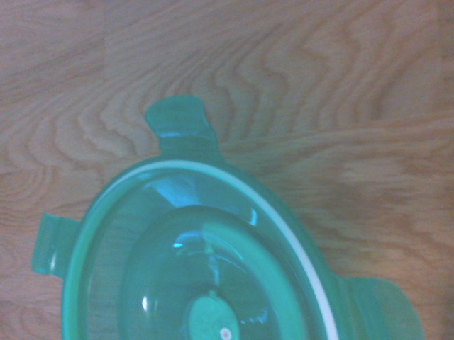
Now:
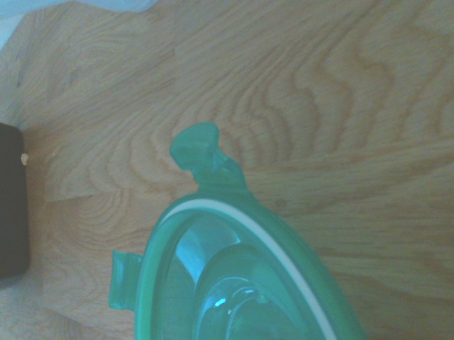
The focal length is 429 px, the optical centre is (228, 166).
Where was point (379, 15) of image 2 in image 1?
[282, 35]
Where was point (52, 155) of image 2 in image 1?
out of view
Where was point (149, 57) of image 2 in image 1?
[77, 42]
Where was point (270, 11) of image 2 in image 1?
[196, 18]
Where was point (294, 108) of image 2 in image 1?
[213, 102]
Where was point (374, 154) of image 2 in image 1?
[274, 141]
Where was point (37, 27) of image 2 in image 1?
out of view
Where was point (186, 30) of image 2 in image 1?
[117, 22]
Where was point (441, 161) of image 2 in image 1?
[320, 148]
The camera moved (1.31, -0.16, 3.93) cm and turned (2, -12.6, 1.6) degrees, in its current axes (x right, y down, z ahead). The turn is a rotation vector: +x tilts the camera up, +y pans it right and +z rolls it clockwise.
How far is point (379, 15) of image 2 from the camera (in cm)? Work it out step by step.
Match in image 1: (282, 35)
Lens distortion: small
With the camera's turn undone = (282, 35) rotated by (-2, 12.6, -1.6) degrees = (377, 42)
Shift in y = 42 − 15 = 27 px
Pixels from centre = 42 − 166 = -124 px
Depth = (focal length × move down − pixels from centre × move ahead) / shift = (429 × (-0.16) − (-124) × 3.93) / 27 = (-68.64 − (-487.32)) / 27 = 418.68 / 27 = 15.5 cm
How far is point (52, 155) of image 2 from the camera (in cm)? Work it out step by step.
Match in image 1: out of view, so can't triangulate
Depth by eye ≈ 43.9 cm
